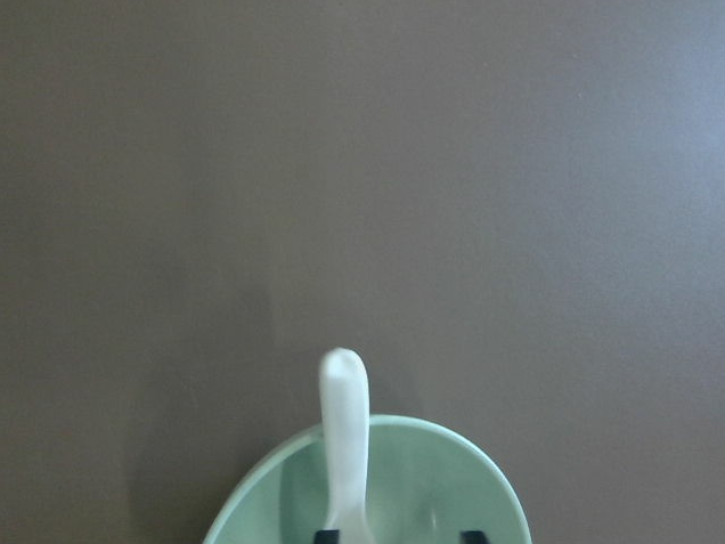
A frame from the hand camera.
(1) How far from the camera would you say point (x=475, y=382) is in metres? No need to be exact.
Solution: 0.27
(2) Estimate the distance that separates point (x=546, y=126) and point (x=263, y=302). Measure in metres. No need to be exact.
Solution: 0.18
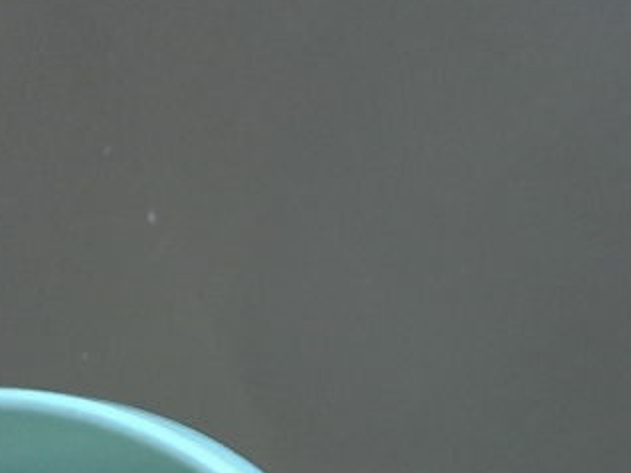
(3) How far from the camera would you say point (x=364, y=377) is in metres? No need to be exact.
Solution: 0.22
(4) Estimate the distance that separates point (x=285, y=58) and point (x=364, y=377). Measure in metres. No need to be exact.
Solution: 0.08
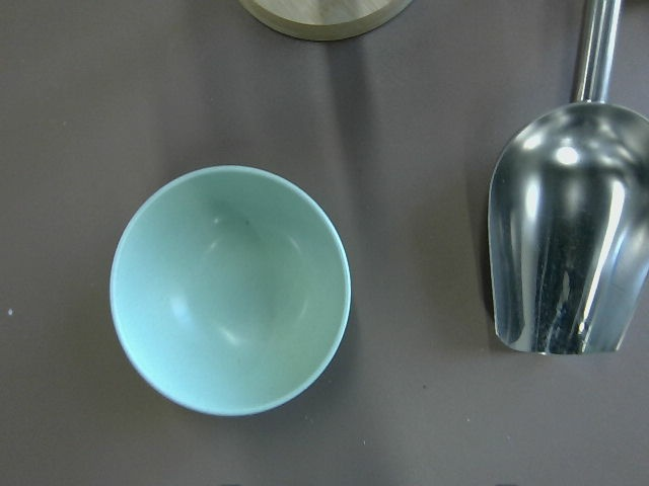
(5) How far from the camera would you say point (x=423, y=212) is in metres? No need to be exact.
Solution: 0.30
(6) Estimate the distance that separates point (x=423, y=212) and point (x=220, y=320). Measure in metres. No need to be exact.
Solution: 0.15
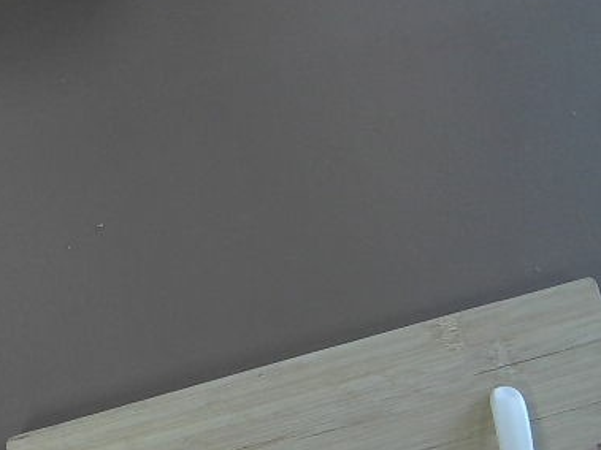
(7) How far from the camera would you say point (x=519, y=292) is in metres? No need to be exact.
Solution: 0.42
(8) Estimate the distance that separates point (x=376, y=300) and point (x=416, y=105). Measure in metres. No need to be exact.
Solution: 0.12
